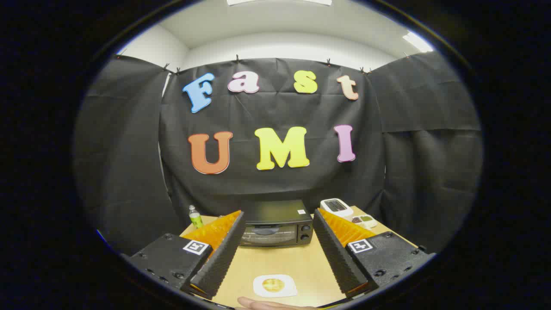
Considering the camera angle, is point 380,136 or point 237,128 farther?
point 380,136

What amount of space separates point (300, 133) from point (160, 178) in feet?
3.43

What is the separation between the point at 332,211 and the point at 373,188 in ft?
2.30

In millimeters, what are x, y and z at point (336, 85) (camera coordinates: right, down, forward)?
(489, -726, 962)

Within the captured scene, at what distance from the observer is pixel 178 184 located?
807 mm

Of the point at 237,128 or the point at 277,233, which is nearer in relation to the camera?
the point at 277,233

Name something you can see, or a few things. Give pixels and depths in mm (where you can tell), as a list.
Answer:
- wooden table (280,262): 423 mm
- black toaster oven (276,224): 478 mm
- white appliance (336,207): 610 mm
- white square plate (288,291)
- green label (196,219): 563 mm

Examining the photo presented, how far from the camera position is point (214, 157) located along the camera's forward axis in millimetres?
850

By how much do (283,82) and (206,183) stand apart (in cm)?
99.0

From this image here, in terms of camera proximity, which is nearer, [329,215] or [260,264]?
[329,215]

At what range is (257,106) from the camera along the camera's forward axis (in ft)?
2.94

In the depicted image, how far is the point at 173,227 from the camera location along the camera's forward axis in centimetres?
70.2

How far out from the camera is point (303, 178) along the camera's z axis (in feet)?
2.94

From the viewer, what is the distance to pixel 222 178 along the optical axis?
2.769 ft

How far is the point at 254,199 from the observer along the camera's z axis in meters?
0.85

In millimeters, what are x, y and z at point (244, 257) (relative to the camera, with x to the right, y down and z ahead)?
(-146, 474, 450)

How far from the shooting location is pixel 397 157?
851 millimetres

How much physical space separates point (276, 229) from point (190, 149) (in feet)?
2.64
